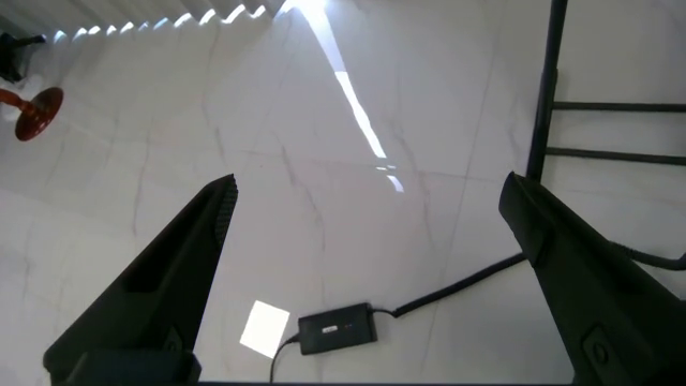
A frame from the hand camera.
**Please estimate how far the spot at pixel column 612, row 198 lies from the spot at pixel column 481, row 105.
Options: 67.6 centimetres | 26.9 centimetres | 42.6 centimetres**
42.6 centimetres

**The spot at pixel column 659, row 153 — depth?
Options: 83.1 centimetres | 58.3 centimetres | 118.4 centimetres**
83.1 centimetres

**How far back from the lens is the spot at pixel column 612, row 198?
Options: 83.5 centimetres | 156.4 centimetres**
83.5 centimetres

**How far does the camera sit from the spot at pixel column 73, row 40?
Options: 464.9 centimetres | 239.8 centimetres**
239.8 centimetres

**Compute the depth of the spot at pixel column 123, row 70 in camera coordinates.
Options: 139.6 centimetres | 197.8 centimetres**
197.8 centimetres

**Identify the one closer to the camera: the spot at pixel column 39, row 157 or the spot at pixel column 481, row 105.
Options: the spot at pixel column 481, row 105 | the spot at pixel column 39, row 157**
the spot at pixel column 481, row 105

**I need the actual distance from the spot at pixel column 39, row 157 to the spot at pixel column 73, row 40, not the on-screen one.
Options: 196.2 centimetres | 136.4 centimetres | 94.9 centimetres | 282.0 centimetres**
94.9 centimetres

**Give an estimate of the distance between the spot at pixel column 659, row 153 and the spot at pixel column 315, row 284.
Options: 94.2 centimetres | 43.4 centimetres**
94.2 centimetres

